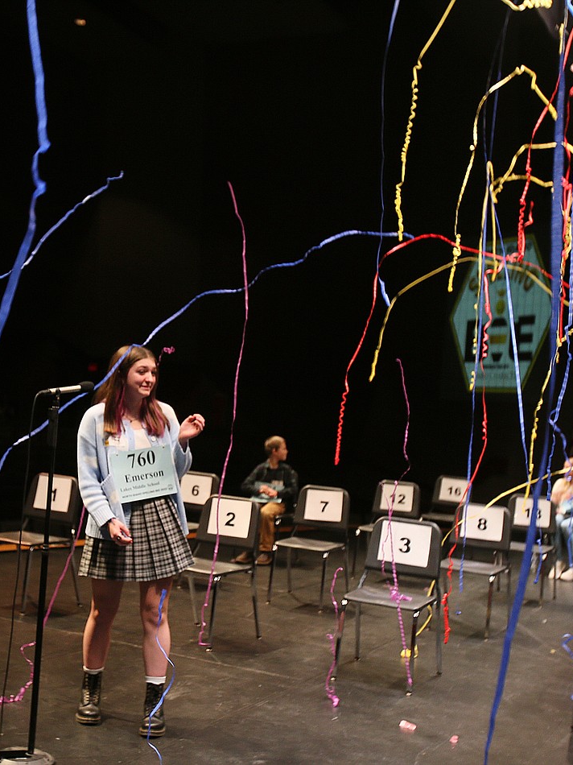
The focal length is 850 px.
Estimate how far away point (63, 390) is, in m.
2.750
